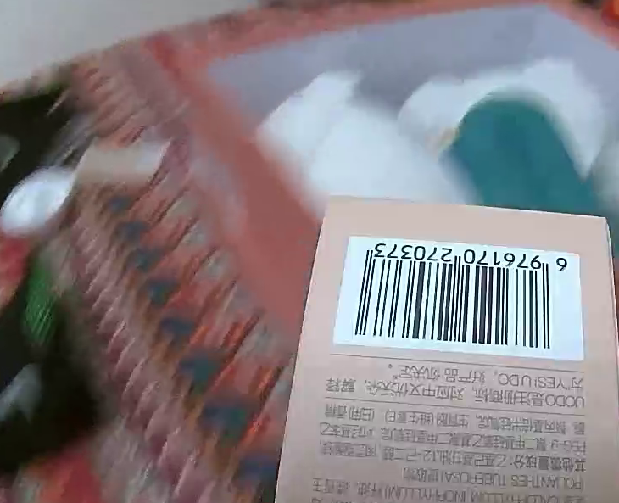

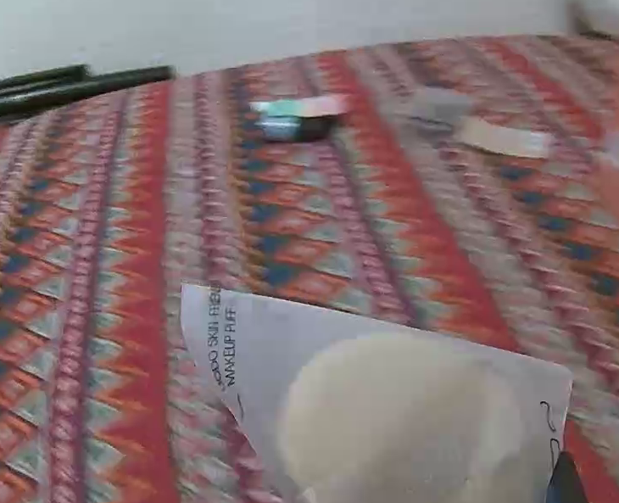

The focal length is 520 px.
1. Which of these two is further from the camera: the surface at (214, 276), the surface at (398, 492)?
surface at (214, 276)
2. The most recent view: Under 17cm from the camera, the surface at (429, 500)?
yes
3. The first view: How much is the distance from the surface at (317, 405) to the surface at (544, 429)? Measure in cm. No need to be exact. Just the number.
4
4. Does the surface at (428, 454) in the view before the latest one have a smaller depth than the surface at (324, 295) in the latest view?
yes
